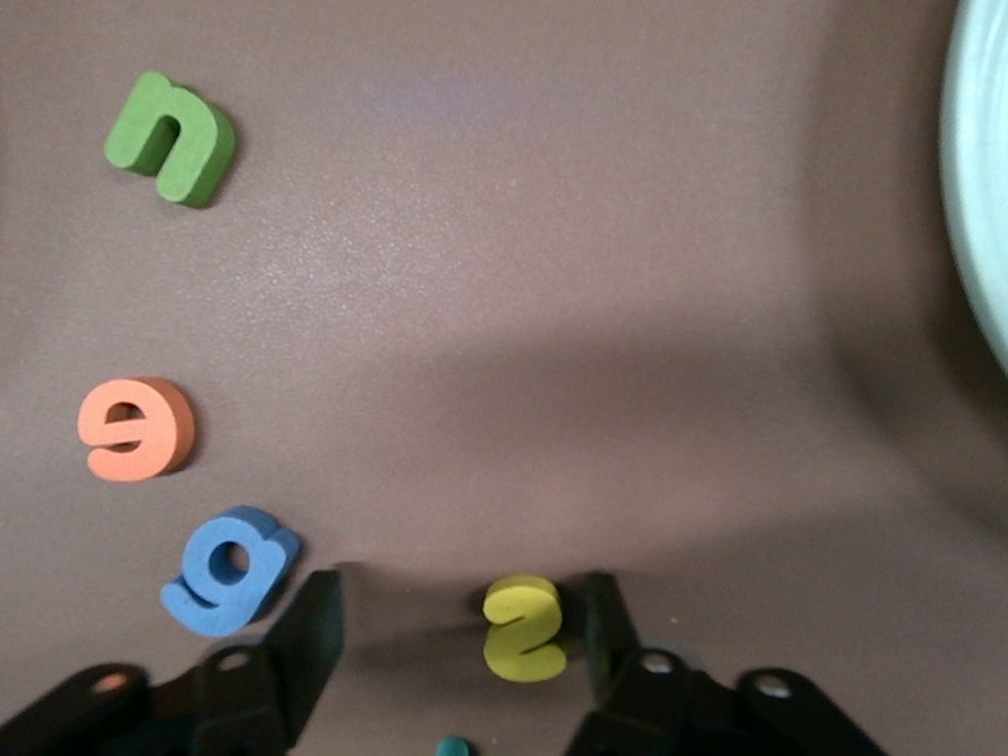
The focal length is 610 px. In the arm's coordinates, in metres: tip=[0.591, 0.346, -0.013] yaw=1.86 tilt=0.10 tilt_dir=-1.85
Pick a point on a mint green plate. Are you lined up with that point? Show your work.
Mint green plate: pixel (974, 101)
Going straight down, the gripper lands at: (467, 602)
Gap right in the picture: about 0.101 m
Gap up in the picture: about 0.113 m
Picture right, in the arm's axes = (cos(yaw), sin(yaw)) = (cos(1.86), sin(1.86)) = (-0.285, 0.958)
Picture up, in the arm's axes = (-sin(yaw), cos(yaw)) = (-0.958, -0.285)
Move = gap right * picture right + gap up * picture up = 0.101 * (-0.285, 0.958) + 0.113 * (-0.958, -0.285) = (-0.137, 0.065) m
Goal = tip + move = (0.591, 0.346) + (-0.137, 0.065) = (0.454, 0.411) m
Distance to move = sqrt((-0.137)^2 + 0.065^2) = 0.152 m
Lined up (within 0.02 m)? 0.152 >= 0.02, so no
